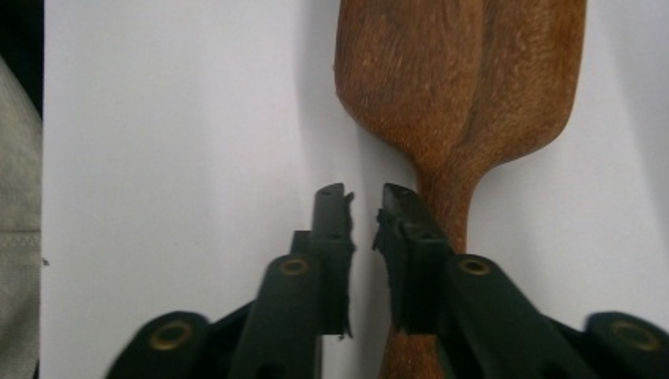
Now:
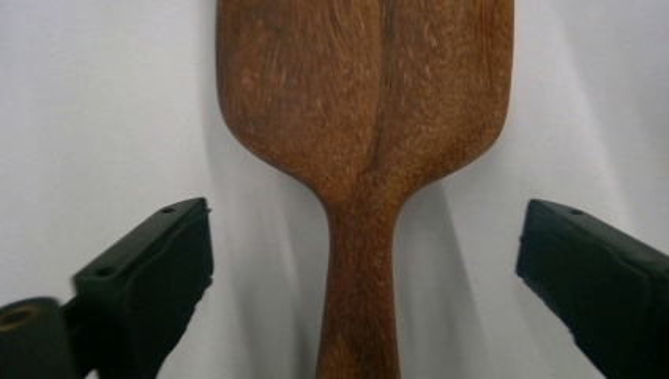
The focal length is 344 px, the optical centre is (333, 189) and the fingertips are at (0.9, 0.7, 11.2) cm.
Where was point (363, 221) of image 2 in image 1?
[451, 187]
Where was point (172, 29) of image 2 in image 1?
[276, 16]
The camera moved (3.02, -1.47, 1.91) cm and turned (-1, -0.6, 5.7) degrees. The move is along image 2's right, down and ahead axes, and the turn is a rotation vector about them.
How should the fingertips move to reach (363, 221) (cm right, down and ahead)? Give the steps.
Same point in image 1: (451, 187)
Lens distortion: small
Corrected for the turn = (451, 187) rotated by (1, 0.6, -5.7) degrees = (454, 169)
Disparity in x = 454 − 363 = 91 px
Pixels from centre = 454 − 333 = 121 px
Depth = (focal length × move right − pixels from centre × move ahead) / disparity = (344 × 3.02 − 121 × 1.91) / 91 = (1038.88 − 231.11) / 91 = 807.77 / 91 = 8.9 cm
Right of the camera = (x − centre x) × depth / focal length = (363 − 333) × 8.9 / 344 = 0.8 cm
Down from the camera = (y − centre y) × depth / focal length = (221 − 189) × 8.9 / 344 = 0.8 cm
From the fingertips = (right, down, depth) − fingertips = (0.8, 0.8, 8.9) − (0.9, 0.7, 11.2) = (-0.1, 0.1, -2.3) cm
Between the fingers? yes
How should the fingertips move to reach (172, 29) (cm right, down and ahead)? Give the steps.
Same point in image 1: (276, 16)
Lens distortion: small
Corrected for the turn = (276, 16) rotated by (1, 0.6, -5.7) degrees = (262, 15)
Disparity in x = 262 − 172 = 90 px
Pixels from centre = 262 − 333 = -71 px
Depth = (focal length × move right − pixels from centre × move ahead) / disparity = (344 × 3.02 − (-71) × 1.91) / 90 = (1038.88 − (-135.61)) / 90 = 1174.49 / 90 = 13.0 cm
Right of the camera = (x − centre x) × depth / focal length = (172 − 333) × 13.0 / 344 = -6.1 cm
Down from the camera = (y − centre y) × depth / focal length = (29 − 189) × 13.0 / 344 = -6.0 cm
From the fingertips = (right, down, depth) − fingertips = (-6.1, -6.0, 13.0) − (0.9, 0.7, 11.2) = (-7.0, -6.7, 1.8) cm
Between the fingers? no
